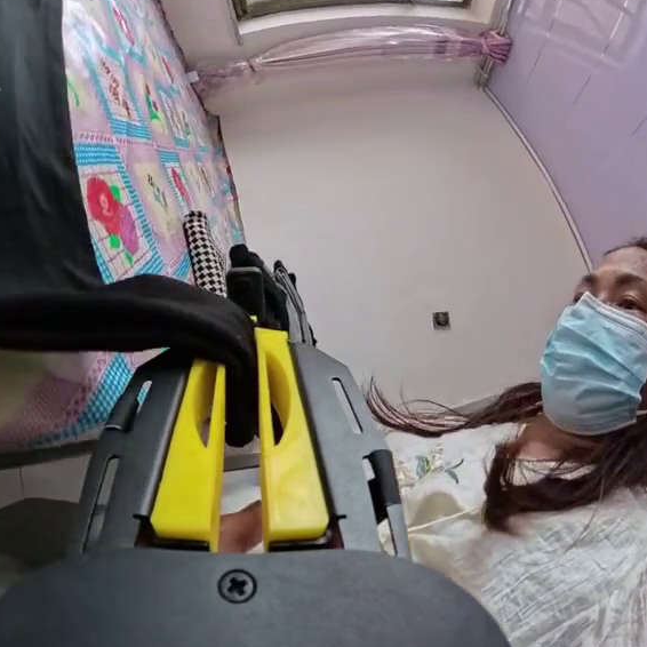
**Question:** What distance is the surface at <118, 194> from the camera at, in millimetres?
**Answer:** 356 millimetres, roughly.

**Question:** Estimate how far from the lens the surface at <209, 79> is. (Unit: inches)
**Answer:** Somewhere near 57 inches.

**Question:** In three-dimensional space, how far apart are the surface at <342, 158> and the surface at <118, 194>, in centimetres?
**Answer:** My estimate is 164 centimetres.

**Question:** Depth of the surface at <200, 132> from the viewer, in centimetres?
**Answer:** About 131 centimetres.

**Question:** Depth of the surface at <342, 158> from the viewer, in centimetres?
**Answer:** Somewhere near 175 centimetres.

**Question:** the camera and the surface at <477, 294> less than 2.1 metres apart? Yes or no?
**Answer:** yes

